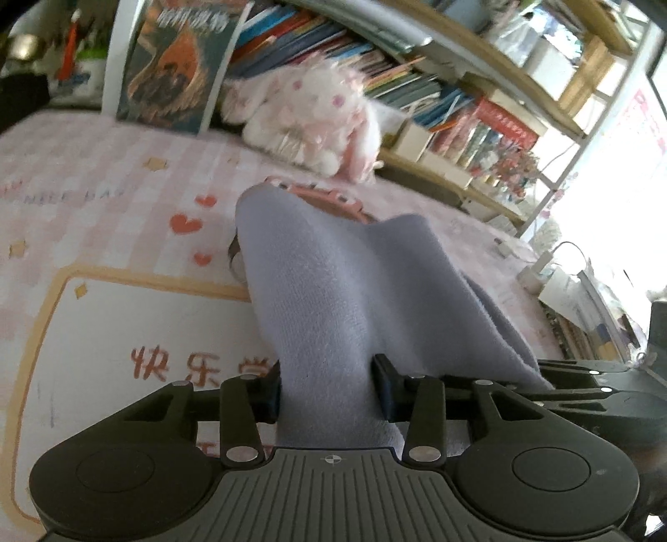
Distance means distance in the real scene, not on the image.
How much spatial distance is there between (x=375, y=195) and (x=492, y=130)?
356mm

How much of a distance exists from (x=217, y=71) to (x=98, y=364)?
1.308 feet

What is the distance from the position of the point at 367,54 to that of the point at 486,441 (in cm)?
60.9

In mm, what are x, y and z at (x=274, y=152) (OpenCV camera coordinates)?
(-88, -196, 417)

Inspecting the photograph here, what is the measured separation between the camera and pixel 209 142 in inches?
15.72

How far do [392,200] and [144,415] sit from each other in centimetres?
47.9

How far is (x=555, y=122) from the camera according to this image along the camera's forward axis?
0.526 m

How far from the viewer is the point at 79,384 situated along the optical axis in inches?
5.67

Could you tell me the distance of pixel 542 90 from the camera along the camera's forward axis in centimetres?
41.3

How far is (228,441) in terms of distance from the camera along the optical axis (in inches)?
2.49

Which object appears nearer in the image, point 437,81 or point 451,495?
point 451,495

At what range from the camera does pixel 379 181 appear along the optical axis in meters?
0.523

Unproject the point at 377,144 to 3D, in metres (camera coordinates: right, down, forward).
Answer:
(0.067, -0.224, 0.446)

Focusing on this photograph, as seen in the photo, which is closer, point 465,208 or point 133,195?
point 133,195

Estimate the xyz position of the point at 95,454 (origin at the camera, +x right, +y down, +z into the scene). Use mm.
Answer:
(-55, 39, 49)

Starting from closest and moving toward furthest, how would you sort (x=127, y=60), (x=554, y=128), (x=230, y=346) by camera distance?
(x=230, y=346), (x=127, y=60), (x=554, y=128)

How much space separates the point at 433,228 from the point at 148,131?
479 mm

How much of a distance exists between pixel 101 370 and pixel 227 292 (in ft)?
0.382

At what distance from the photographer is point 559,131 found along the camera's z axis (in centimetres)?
54.3

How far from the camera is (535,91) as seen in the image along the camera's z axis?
42.6 centimetres

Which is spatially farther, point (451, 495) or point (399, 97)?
point (399, 97)

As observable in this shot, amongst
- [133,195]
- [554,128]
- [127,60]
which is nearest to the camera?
[133,195]

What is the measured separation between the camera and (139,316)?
0.642 ft
